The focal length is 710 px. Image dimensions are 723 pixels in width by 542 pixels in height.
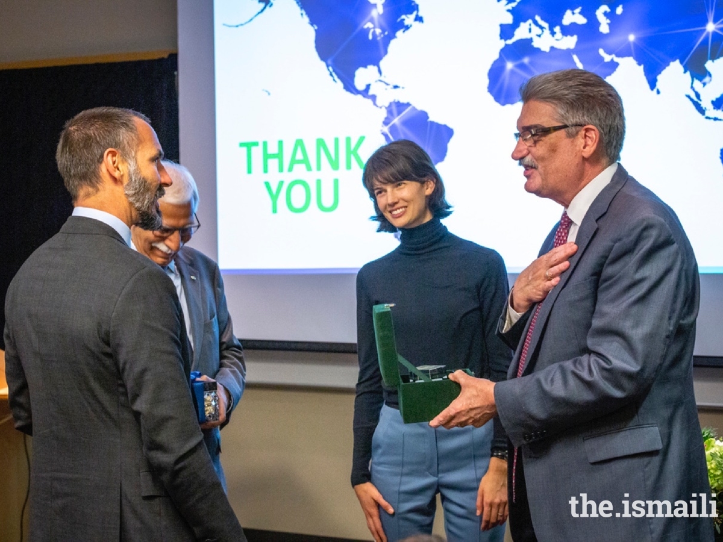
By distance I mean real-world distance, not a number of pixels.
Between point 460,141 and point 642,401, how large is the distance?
1.75 m

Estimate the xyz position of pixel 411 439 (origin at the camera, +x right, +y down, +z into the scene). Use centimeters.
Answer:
(14, 46, 194)

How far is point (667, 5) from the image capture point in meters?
2.65

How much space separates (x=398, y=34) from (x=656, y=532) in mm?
2293

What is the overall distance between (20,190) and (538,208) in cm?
284

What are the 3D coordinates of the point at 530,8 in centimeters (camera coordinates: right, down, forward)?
(68, -106, 284)

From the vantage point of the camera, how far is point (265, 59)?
10.7 ft

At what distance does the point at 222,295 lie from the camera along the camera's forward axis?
235 centimetres

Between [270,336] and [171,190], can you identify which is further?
[270,336]

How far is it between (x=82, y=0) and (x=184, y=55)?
101 centimetres

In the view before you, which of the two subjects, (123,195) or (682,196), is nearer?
(123,195)

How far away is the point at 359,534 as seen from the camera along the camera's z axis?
3525 mm

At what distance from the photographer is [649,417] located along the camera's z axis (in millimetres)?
1436

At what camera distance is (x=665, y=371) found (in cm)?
146

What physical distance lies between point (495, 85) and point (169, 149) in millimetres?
1690

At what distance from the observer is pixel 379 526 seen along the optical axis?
6.57 ft

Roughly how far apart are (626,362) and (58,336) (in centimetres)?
113

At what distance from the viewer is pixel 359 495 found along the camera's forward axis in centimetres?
205

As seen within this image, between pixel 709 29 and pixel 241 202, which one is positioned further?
pixel 241 202

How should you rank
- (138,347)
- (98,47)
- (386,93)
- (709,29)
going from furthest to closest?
(98,47) → (386,93) → (709,29) → (138,347)

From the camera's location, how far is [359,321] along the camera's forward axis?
85.0 inches

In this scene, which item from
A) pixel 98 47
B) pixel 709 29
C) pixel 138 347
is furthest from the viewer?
pixel 98 47

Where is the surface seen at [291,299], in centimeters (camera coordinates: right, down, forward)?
(-33, 13, 329)
